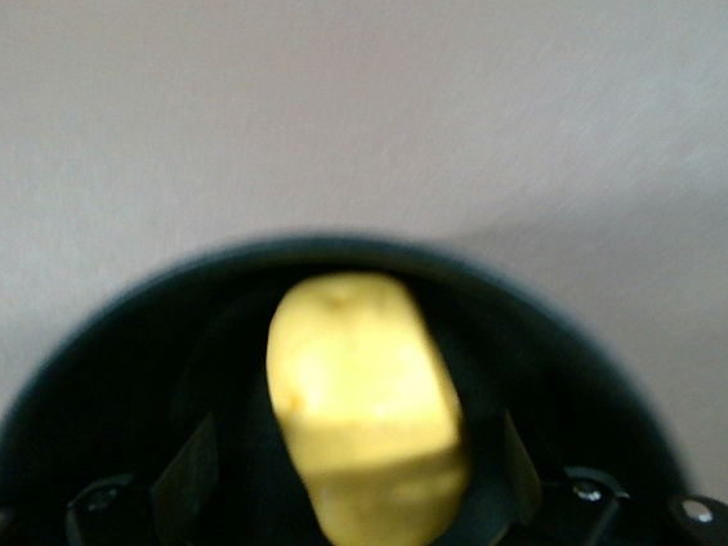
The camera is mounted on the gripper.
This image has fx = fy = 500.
Distance from the claw tips to the potato is estimated at 3 cm.
